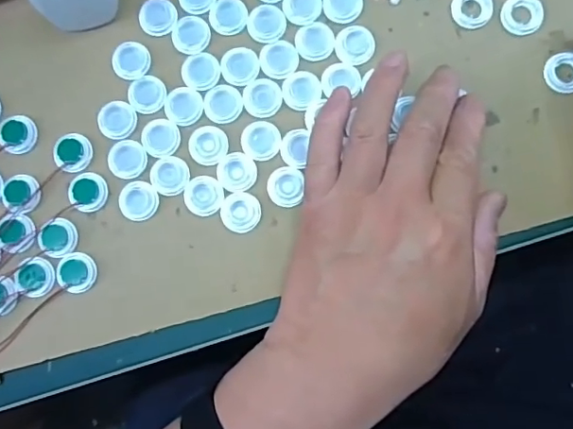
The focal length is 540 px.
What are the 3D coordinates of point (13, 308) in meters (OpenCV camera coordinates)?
(-0.156, 0.054, 0.300)

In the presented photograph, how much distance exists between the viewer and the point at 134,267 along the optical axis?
308 millimetres

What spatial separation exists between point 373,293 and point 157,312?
0.125 metres

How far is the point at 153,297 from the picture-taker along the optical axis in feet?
1.010

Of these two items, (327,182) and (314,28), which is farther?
(314,28)

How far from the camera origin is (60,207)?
30.9cm

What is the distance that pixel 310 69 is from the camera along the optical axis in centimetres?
32.0

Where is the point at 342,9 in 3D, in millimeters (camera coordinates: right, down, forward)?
(32, -120, 322)

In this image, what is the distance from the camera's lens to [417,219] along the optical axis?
26.2cm

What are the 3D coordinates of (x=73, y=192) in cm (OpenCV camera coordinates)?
(-12.4, -1.3, 30.7)

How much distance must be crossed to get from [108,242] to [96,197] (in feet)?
0.089

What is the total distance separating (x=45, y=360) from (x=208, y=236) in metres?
0.117

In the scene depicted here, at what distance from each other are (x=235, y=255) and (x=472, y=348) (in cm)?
25.9

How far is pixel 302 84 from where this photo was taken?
31.9cm

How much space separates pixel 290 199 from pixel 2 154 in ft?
0.569

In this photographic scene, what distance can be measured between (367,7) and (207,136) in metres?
0.122

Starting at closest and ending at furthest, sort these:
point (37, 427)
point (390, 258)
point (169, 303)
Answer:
1. point (390, 258)
2. point (169, 303)
3. point (37, 427)

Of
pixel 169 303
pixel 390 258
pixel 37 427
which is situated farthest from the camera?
pixel 37 427

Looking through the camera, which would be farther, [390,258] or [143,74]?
[143,74]

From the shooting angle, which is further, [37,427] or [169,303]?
[37,427]

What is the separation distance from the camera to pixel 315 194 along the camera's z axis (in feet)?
0.935

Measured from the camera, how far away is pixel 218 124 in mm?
315

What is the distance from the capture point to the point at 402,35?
324 millimetres
